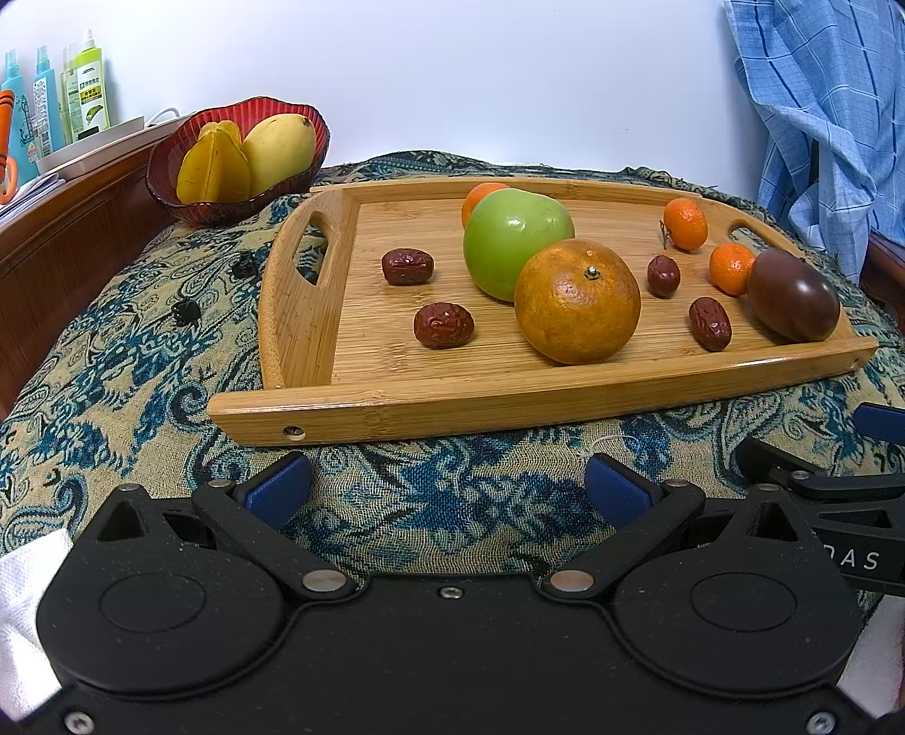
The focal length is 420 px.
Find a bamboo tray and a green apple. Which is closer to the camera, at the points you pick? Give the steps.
Bamboo tray: pixel (396, 405), depth: about 14.6 cm
Green apple: pixel (515, 238), depth: about 19.4 cm
Compare the depths: 14.6 < 19.4
Closer: bamboo tray
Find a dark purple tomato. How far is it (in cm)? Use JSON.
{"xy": [792, 294], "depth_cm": 17.5}
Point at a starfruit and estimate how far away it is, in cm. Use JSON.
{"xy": [215, 164], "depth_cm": 32.5}
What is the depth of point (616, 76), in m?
0.53
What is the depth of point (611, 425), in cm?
17.0
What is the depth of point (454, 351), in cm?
19.3
